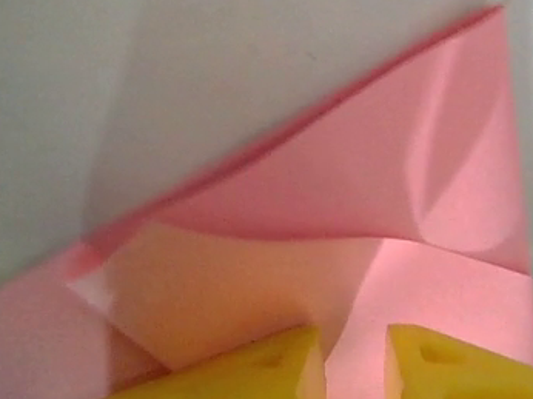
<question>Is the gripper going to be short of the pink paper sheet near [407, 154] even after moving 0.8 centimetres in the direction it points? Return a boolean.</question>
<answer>True</answer>
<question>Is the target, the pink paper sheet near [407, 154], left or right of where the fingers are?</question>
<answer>Right</answer>
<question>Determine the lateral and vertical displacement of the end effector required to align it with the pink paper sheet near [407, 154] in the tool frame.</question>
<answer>1.0 centimetres right and 2.5 centimetres up</answer>
